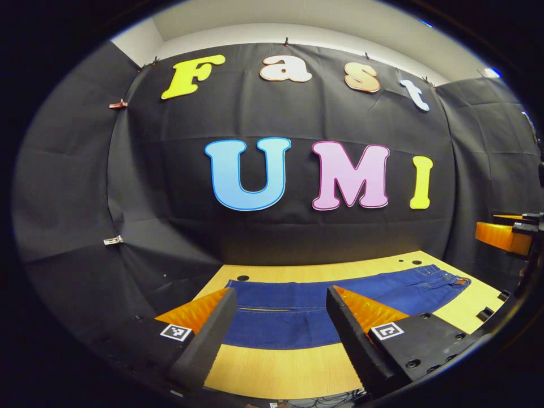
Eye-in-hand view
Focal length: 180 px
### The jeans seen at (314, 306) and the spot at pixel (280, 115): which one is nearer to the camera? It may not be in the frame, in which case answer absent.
the jeans seen at (314, 306)

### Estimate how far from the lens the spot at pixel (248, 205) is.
717 mm

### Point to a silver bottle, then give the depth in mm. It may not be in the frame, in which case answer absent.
absent

